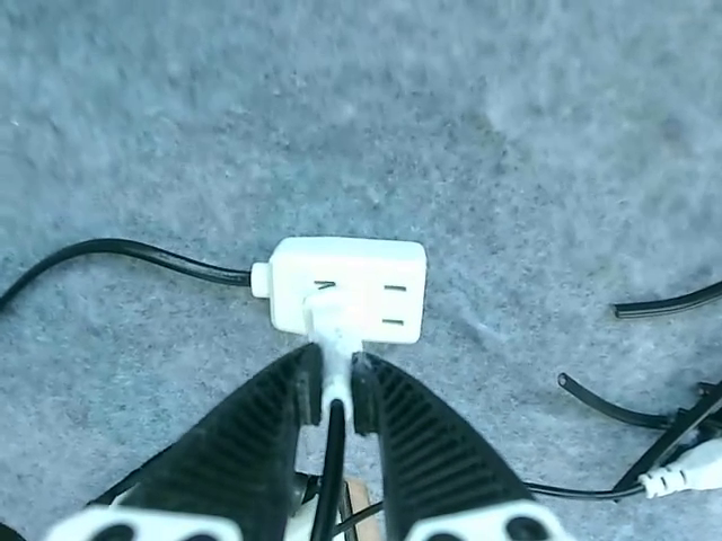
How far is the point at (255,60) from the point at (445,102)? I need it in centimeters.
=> Measured in 3D, the distance from the point at (255,60) to the point at (445,102) is 5.9 cm.
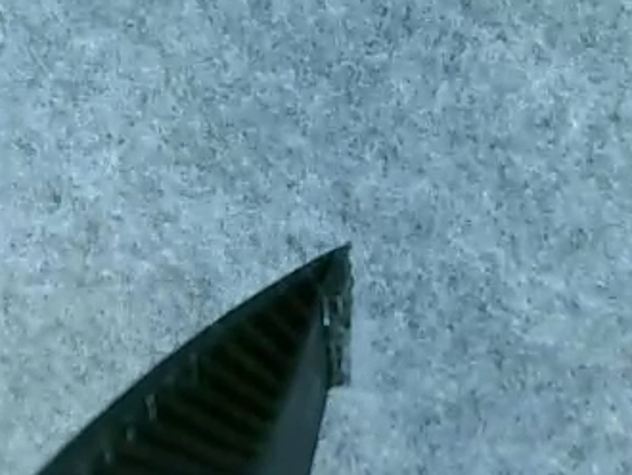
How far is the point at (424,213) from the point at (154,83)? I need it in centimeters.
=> Measured in 3D, the distance from the point at (424,213) to the point at (154,83) is 5.9 cm.
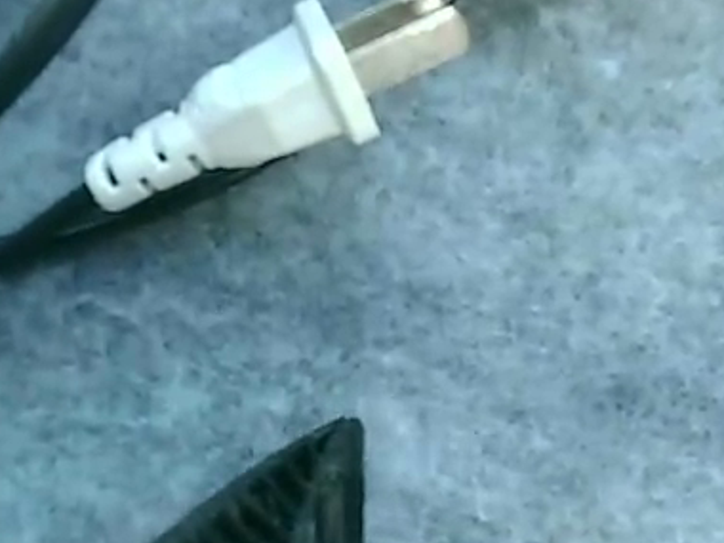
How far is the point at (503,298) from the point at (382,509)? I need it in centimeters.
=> Measured in 3D, the distance from the point at (503,298) to the point at (382,509) is 3.6 cm.
